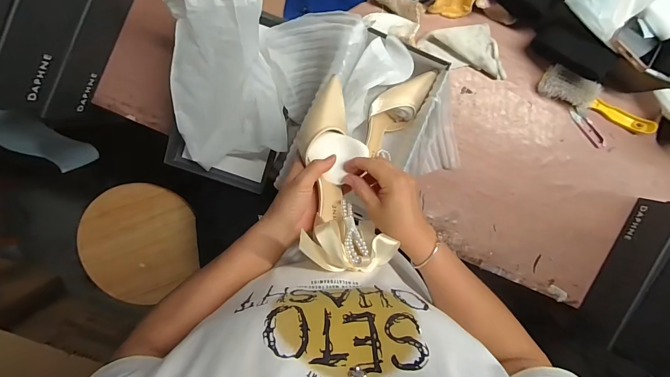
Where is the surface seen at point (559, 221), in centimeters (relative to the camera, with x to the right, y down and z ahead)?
(45.5, 6.7, 67.9)

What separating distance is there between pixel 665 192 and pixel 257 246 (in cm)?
80.1

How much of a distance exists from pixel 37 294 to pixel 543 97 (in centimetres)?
179.2

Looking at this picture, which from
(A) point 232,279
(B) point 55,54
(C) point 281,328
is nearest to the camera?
(C) point 281,328

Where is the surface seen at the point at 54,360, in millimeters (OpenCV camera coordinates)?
(-722, 444, 865)

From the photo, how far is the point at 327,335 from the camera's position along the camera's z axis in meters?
0.279

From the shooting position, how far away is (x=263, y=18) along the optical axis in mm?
570

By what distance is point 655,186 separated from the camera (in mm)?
670

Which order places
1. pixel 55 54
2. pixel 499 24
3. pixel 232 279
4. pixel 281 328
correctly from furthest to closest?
pixel 499 24 > pixel 55 54 > pixel 232 279 > pixel 281 328

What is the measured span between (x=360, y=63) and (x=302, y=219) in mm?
260

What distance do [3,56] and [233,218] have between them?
38.4 centimetres

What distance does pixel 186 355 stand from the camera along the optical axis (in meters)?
0.267

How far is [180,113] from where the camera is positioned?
0.555 m

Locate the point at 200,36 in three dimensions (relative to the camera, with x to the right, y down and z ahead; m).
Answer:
(-0.192, -0.217, 0.478)

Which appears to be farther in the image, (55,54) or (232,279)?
(55,54)

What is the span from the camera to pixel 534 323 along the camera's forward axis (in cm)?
83.7

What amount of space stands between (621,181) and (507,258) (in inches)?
10.79

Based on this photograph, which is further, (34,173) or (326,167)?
(34,173)

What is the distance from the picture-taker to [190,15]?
463 mm

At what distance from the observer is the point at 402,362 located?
26.4 centimetres

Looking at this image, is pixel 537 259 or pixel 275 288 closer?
pixel 275 288

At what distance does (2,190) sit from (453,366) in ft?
5.287

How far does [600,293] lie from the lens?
0.689 meters
